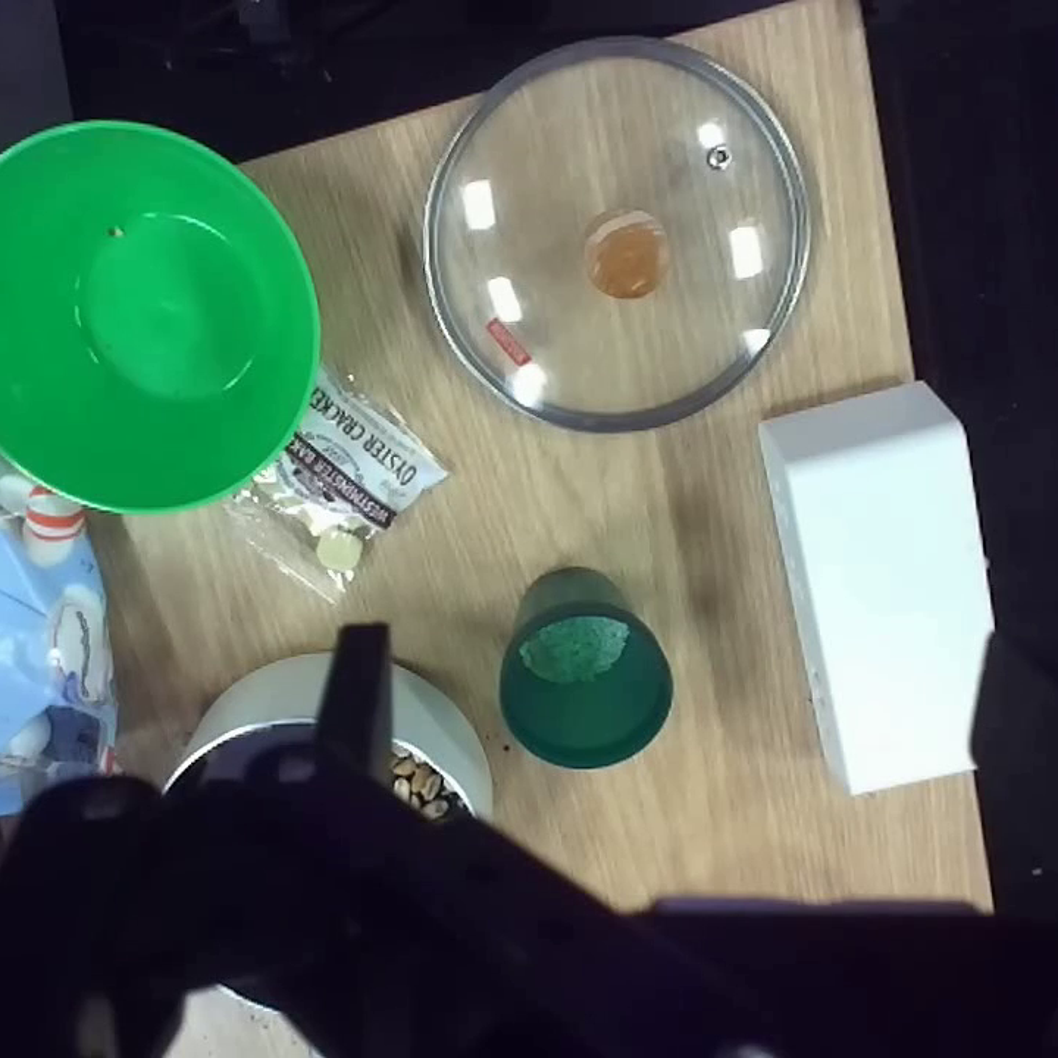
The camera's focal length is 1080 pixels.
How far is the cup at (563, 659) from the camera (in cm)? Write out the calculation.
Actual size ≈ 8.8 cm
Edge pixels: (520, 604), (635, 751)
Size in pixels = √((635 - 520)² + (751 - 604)²) = 187 px
Distance from the camera = focal length · actual size / size in pixels = 1080 · 8.8 / 187 = 50.8 cm
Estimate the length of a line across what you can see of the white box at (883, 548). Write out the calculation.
Actual size ≈ 18.8 cm
Edge pixels: (855, 398), (928, 778)
Size in pixels = √((928 - 855)² + (778 - 398)²) = 387 px
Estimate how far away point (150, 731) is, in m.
0.58
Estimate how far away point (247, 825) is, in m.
0.11
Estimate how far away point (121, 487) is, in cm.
47.2
